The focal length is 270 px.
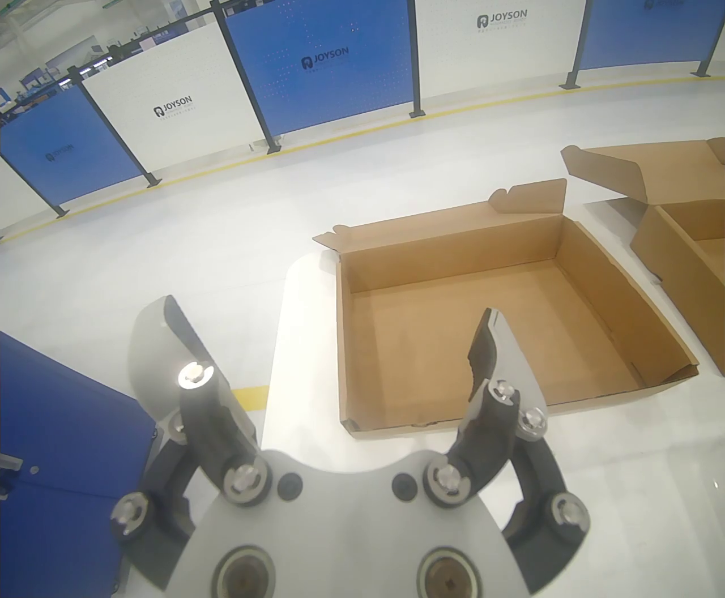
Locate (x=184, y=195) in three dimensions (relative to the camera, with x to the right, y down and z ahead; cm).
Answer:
(-166.0, -103.2, 262.8)

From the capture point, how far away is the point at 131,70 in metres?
2.177

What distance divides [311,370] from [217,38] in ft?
9.869

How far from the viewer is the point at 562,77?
2.412m

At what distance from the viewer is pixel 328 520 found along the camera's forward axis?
0.176ft

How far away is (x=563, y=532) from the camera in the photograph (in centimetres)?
5.9

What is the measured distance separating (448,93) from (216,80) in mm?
2166

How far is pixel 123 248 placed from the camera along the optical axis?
2.220 meters

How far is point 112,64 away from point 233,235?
81.63 inches

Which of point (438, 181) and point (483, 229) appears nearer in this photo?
point (483, 229)

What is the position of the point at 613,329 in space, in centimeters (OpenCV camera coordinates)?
(30.1, 3.5, 29.5)

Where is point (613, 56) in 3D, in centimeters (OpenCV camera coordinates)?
(240.2, -222.3, 213.4)

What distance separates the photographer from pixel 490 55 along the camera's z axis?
2253 mm

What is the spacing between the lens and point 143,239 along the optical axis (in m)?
2.240

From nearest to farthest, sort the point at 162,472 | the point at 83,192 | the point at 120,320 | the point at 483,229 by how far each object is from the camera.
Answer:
the point at 162,472
the point at 483,229
the point at 120,320
the point at 83,192

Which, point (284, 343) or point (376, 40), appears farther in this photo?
point (376, 40)

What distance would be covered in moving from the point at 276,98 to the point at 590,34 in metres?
2.848

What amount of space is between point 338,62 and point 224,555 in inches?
121.31

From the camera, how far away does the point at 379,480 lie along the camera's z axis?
2.39 inches

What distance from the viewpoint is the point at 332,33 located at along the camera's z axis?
6.897ft

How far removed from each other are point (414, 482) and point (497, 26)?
3293mm

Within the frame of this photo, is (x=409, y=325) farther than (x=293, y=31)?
No

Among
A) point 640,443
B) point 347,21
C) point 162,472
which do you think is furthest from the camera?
point 347,21
